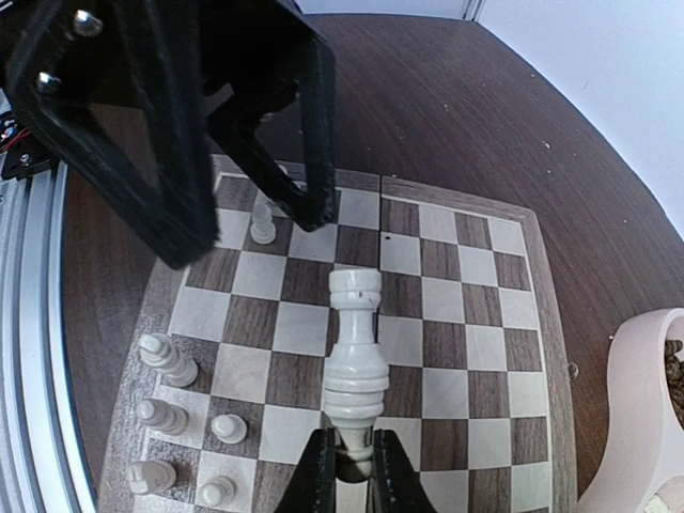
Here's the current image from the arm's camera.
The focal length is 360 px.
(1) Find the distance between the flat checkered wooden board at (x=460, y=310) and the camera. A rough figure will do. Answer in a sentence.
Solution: The flat checkered wooden board at (x=460, y=310) sits 0.23 m from the camera.
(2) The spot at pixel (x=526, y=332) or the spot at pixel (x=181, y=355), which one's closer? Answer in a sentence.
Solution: Of the spot at pixel (x=181, y=355) and the spot at pixel (x=526, y=332), the lower depth value goes to the spot at pixel (x=181, y=355).
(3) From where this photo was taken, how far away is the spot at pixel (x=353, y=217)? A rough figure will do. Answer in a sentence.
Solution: Measured from the camera, the spot at pixel (x=353, y=217) is 0.25 m away.
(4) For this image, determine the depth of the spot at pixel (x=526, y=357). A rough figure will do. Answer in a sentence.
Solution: The spot at pixel (x=526, y=357) sits 0.22 m from the camera.
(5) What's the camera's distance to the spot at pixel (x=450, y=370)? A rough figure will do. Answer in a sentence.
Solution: The depth of the spot at pixel (x=450, y=370) is 0.20 m.
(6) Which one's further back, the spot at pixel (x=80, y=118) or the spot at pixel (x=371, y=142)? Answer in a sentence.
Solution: Out of the spot at pixel (x=80, y=118) and the spot at pixel (x=371, y=142), the one further from the camera is the spot at pixel (x=371, y=142).
